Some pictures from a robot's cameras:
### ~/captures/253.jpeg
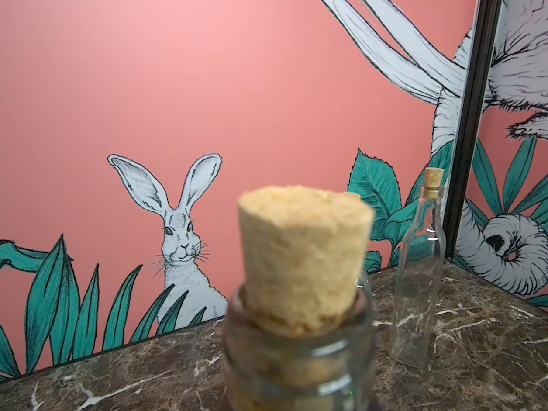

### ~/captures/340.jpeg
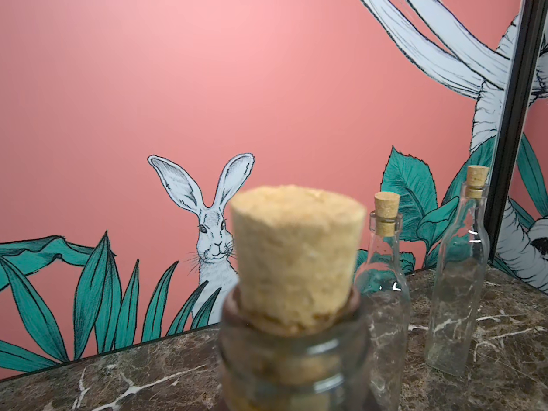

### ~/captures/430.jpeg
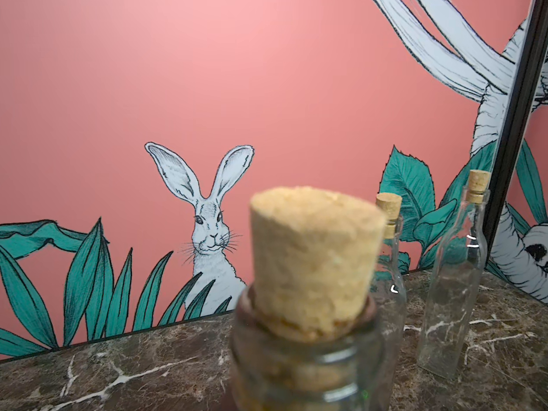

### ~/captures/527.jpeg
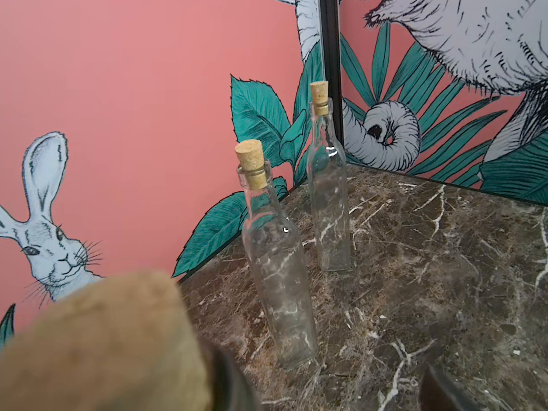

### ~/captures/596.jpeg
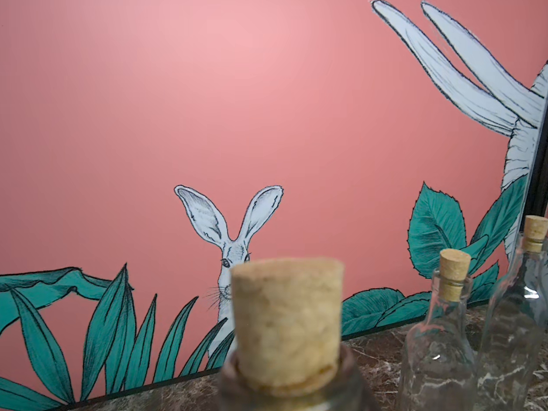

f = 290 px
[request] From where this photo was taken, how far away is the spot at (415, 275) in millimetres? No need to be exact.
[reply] 602mm
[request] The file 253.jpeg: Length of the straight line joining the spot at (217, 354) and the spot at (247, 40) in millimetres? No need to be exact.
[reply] 471mm
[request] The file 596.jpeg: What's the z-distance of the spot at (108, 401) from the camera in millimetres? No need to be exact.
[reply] 442mm
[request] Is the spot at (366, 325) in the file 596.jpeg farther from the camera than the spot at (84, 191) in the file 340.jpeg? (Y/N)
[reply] Y
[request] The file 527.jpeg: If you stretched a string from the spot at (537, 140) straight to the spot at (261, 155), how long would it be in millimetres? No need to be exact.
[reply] 594mm
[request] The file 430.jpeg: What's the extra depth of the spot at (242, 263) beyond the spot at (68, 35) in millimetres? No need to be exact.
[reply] 158mm
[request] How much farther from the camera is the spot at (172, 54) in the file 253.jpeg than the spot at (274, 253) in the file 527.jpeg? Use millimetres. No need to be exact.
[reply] 181mm
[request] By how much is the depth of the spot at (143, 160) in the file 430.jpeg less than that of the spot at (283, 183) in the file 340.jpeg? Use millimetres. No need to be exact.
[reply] 76mm
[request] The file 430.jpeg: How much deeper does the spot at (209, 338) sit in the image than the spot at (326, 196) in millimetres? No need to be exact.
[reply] 416mm
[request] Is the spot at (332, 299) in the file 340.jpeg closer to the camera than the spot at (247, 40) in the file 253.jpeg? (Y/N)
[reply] Y
